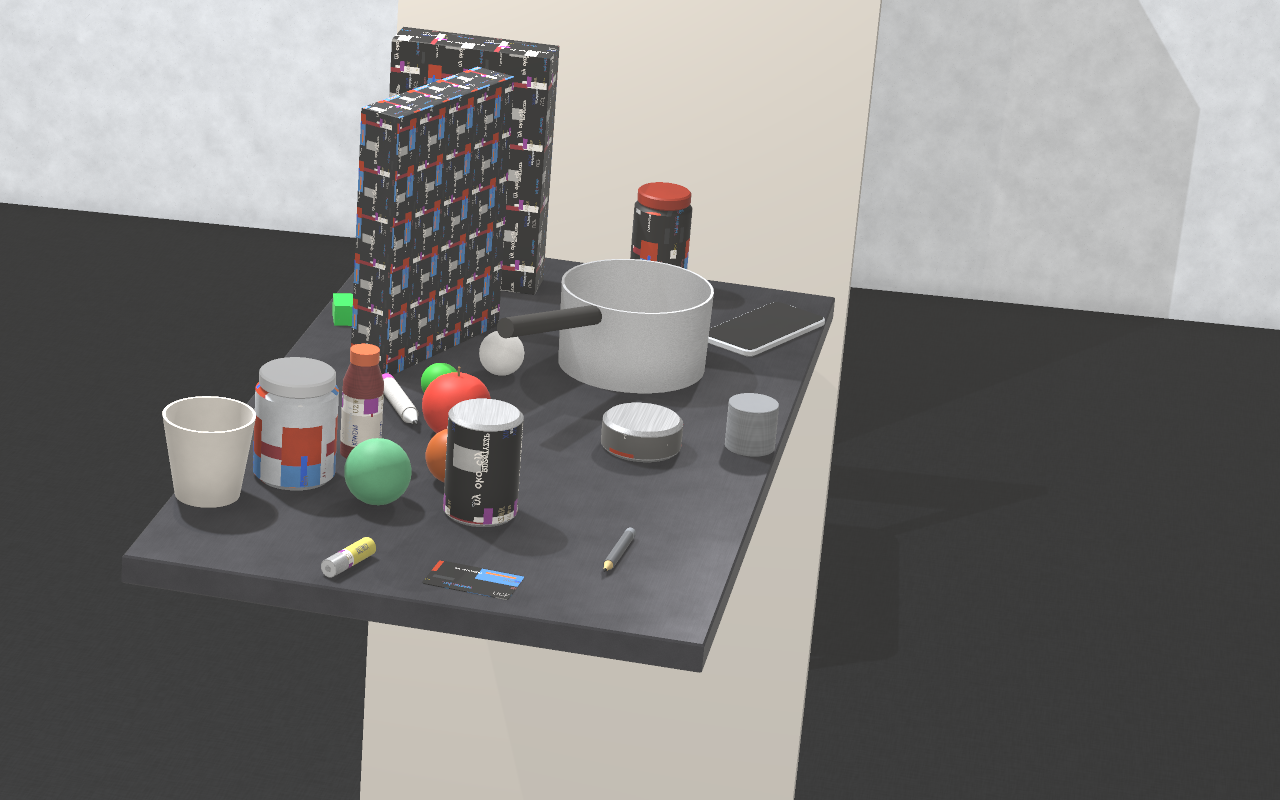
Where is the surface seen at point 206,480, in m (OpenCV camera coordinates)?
(-0.425, 0.079, 3.045)

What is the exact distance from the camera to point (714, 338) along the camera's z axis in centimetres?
356.3

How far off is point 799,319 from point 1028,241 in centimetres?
283.1

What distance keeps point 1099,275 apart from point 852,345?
1.980 feet

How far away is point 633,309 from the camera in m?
3.552

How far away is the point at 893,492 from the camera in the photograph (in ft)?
18.091

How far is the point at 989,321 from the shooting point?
20.799 feet

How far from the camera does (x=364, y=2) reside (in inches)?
248.47

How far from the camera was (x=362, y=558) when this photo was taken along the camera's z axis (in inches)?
116.88

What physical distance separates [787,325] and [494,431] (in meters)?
0.681

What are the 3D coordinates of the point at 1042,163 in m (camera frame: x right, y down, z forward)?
(0.820, -0.482, 6.329)

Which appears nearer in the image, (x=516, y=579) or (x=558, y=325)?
(x=516, y=579)

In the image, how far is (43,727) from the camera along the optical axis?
14.799ft

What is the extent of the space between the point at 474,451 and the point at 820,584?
2.178 metres

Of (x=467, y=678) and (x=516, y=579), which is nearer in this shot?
(x=516, y=579)

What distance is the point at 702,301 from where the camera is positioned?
3.496 meters

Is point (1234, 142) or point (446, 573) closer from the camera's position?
point (446, 573)
